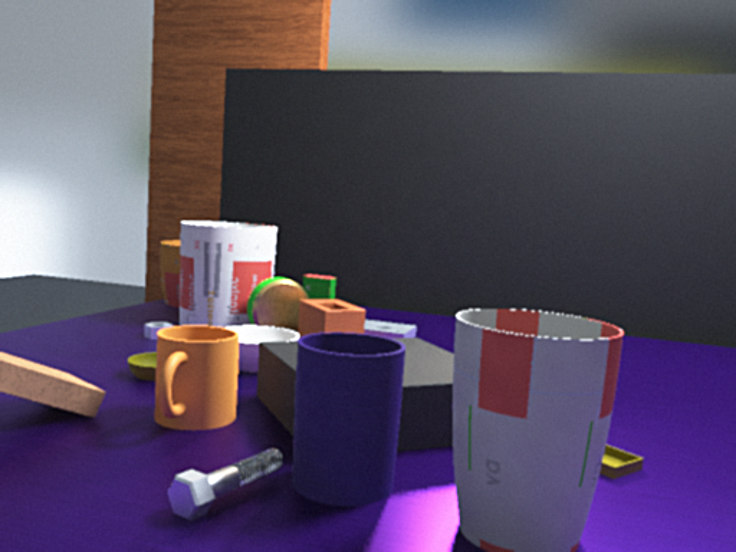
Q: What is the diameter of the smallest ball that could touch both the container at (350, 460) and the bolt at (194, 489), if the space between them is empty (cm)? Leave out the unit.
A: 0.8
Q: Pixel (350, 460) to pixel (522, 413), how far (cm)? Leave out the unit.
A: 12.8
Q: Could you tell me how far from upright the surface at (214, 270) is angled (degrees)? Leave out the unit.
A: 1
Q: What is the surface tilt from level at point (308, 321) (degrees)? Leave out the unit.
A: 90
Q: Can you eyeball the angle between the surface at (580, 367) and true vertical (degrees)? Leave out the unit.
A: 1
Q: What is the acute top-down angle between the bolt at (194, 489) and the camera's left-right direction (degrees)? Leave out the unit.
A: 57
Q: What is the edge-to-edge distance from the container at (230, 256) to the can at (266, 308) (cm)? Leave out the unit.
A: 1.4
